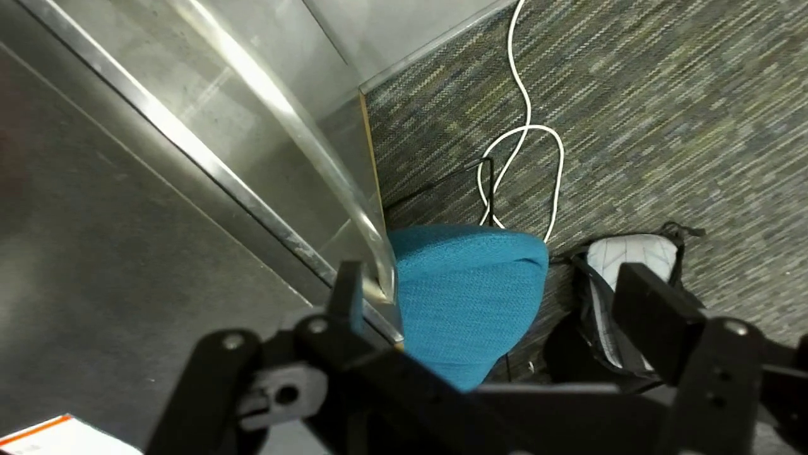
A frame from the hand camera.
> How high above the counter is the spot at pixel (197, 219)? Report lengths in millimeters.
0 mm
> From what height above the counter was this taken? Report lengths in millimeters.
271 mm
